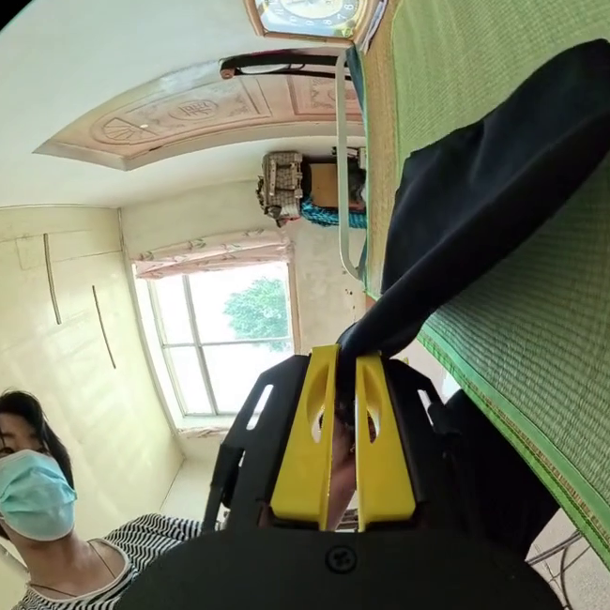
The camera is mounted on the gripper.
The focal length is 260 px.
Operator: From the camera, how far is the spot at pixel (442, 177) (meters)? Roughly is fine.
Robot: 0.25 m
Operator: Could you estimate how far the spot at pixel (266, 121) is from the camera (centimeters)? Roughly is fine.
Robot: 160 cm
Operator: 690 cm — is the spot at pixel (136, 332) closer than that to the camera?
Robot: yes
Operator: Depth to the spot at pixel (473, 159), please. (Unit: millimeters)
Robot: 199 mm
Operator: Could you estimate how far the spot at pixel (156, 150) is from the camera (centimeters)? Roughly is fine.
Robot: 178 cm
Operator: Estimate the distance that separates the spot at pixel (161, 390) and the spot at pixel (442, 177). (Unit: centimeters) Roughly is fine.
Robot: 411 cm
